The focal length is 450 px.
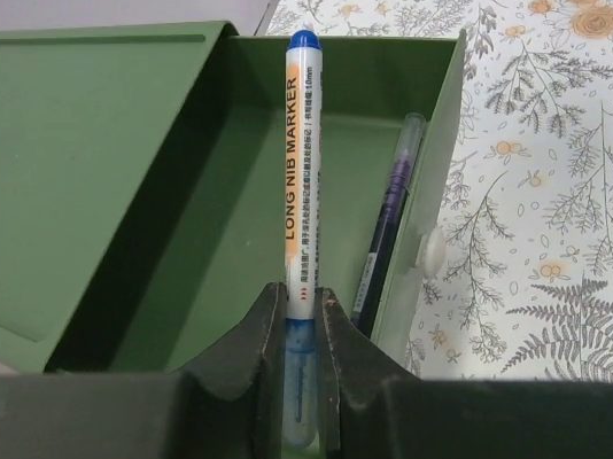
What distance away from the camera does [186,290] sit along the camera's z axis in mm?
245

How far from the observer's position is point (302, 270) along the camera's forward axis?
0.450 ft

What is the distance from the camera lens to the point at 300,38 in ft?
0.464

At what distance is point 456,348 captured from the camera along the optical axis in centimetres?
33.1

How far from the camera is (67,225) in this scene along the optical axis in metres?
0.201

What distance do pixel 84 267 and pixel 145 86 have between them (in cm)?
9.8

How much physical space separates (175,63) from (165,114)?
0.108ft

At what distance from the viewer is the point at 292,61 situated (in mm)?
142

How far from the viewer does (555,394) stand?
0.106 feet

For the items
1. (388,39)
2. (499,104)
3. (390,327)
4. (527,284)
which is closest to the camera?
(390,327)

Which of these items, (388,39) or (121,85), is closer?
(388,39)

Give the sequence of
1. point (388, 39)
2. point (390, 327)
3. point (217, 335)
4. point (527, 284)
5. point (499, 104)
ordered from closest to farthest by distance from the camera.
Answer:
1. point (390, 327)
2. point (388, 39)
3. point (217, 335)
4. point (527, 284)
5. point (499, 104)

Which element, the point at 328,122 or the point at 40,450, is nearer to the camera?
the point at 40,450

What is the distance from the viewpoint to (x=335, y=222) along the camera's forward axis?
23.4cm

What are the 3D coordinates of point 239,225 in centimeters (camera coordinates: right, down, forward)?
(-3.8, -0.2, 25.4)

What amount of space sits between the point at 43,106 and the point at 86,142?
5.5cm

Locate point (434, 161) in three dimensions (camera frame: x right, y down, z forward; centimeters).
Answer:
(5.3, -2.8, 18.8)

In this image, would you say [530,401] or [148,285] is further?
[148,285]

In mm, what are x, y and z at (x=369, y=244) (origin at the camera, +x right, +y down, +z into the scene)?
(31, 8, 221)

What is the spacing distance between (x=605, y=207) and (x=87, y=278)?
0.357 meters

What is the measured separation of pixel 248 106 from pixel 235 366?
229mm

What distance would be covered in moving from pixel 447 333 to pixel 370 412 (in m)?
0.318

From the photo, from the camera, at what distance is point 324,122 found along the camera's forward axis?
268mm
